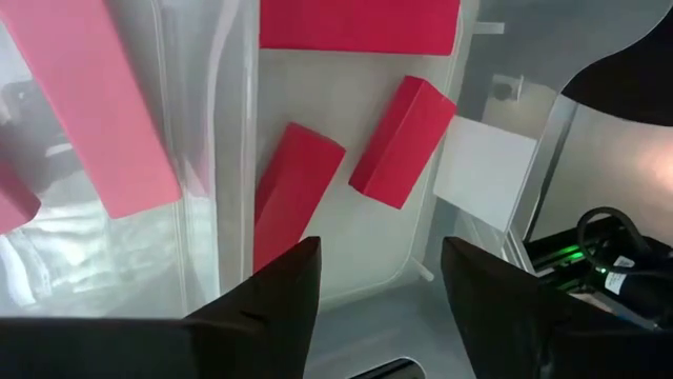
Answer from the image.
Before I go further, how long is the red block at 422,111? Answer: 62 mm
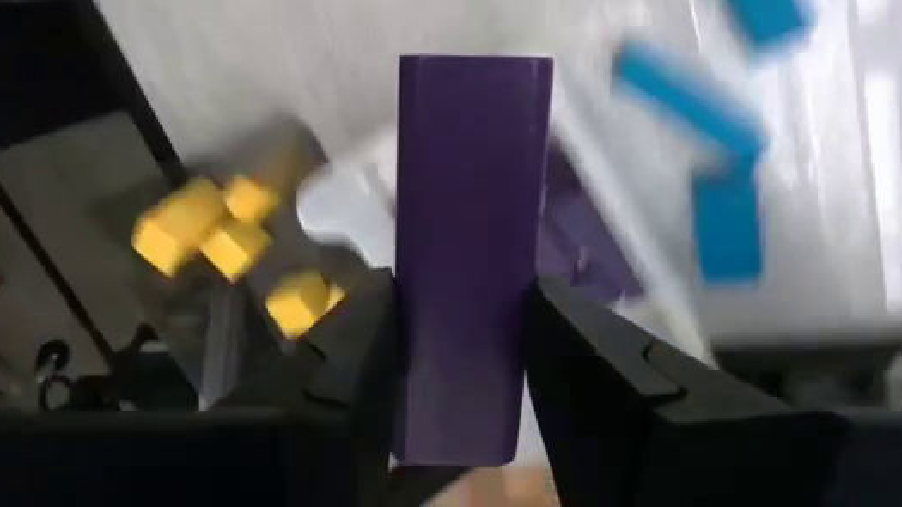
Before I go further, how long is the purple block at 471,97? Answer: 70 mm
